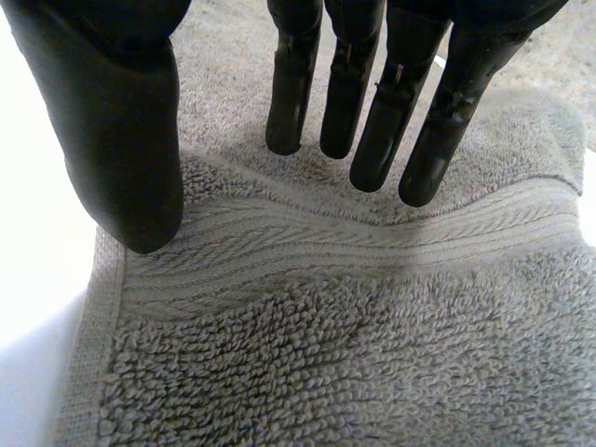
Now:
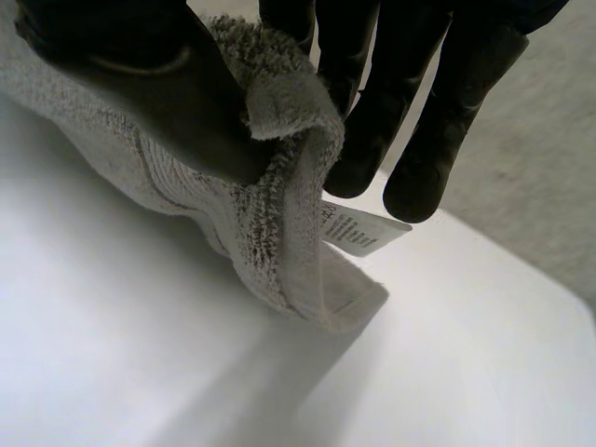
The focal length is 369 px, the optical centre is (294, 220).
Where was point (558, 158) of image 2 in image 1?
out of view
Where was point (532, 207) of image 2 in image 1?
out of view
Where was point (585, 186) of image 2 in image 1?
out of view
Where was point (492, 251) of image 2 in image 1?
out of view
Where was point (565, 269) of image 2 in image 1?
out of view
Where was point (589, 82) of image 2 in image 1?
out of view
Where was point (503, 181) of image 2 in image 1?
out of view
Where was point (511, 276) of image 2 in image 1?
out of view
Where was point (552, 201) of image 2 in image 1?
out of view
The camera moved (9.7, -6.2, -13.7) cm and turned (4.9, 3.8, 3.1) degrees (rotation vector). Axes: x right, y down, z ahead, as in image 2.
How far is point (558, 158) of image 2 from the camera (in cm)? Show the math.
Match in image 1: out of view, so can't triangulate
Estimated depth ≈ 57.9 cm
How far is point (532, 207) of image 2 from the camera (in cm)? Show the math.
Match in image 1: out of view, so can't triangulate
Estimated depth ≈ 62.0 cm
